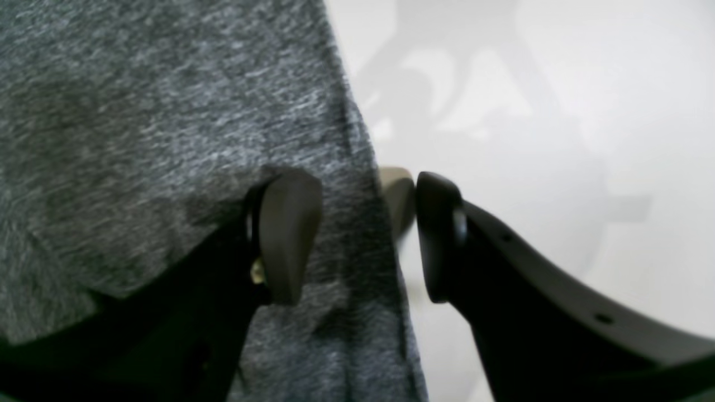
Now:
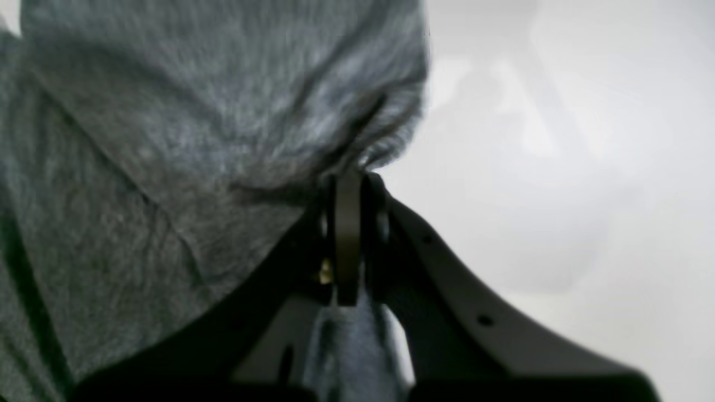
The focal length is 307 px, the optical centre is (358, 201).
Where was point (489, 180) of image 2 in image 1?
[491, 114]
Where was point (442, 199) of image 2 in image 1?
[433, 146]
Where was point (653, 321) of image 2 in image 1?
[704, 268]
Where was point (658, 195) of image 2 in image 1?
[707, 109]
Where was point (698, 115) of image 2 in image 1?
out of view
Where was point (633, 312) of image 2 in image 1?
[680, 260]
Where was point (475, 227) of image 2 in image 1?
[479, 177]
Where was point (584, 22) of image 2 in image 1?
out of view
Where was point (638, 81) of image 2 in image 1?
out of view
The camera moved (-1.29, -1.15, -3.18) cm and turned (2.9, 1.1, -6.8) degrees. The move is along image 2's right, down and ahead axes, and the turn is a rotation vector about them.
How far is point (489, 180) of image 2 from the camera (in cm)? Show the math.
In image 1: (491, 114)
Lens distortion: small
With the camera's turn undone = (491, 114) rotated by (-2.9, -1.1, 6.8) degrees = (491, 147)
Parallax in y = 147 - 180 = -33 px
Pixels from centre = 147 - 201 = -54 px
Depth = (focal length * move down - pixels from centre * move ahead) / parallax = (307 * (-1.15) - (-54) * (-3.18)) / (-33) = (-353.05 - 171.72) / (-33) = -524.77 / (-33) = 15.9 cm
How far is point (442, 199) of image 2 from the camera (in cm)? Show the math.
In image 1: (433, 146)
Lens distortion: small
With the camera's turn undone = (433, 146) rotated by (-2.9, -1.1, 6.8) degrees = (431, 171)
Parallax in y = 171 - 199 = -28 px
Pixels from centre = 171 - 201 = -30 px
Depth = (focal length * move down - pixels from centre * move ahead) / parallax = (307 * (-1.15) - (-30) * (-3.18)) / (-28) = (-353.05 - 95.4) / (-28) = -448.45 / (-28) = 16.0 cm
